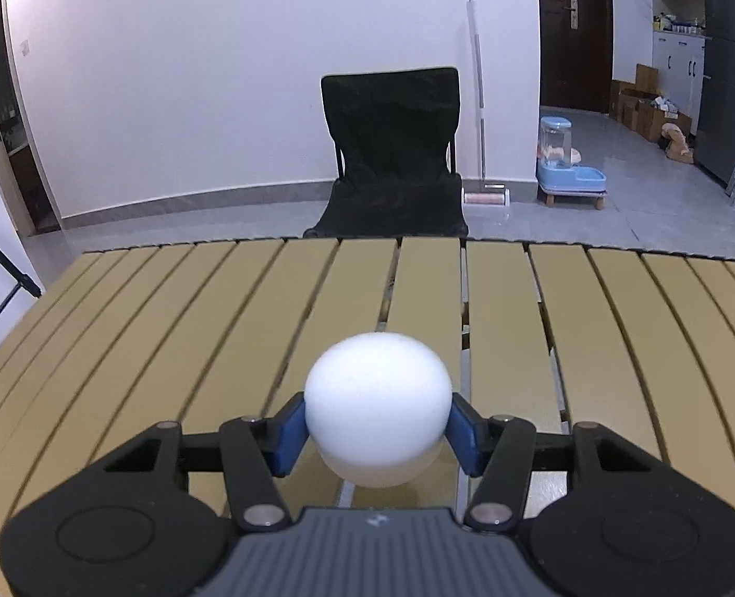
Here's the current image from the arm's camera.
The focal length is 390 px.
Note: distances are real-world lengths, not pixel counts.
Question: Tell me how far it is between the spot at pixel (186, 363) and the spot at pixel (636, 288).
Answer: Approximately 14.7 inches

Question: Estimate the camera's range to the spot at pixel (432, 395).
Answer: Approximately 4.8 inches

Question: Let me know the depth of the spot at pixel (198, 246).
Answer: Approximately 16.8 inches

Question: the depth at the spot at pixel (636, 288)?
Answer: Approximately 10.9 inches

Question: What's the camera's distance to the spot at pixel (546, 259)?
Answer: Approximately 12.8 inches

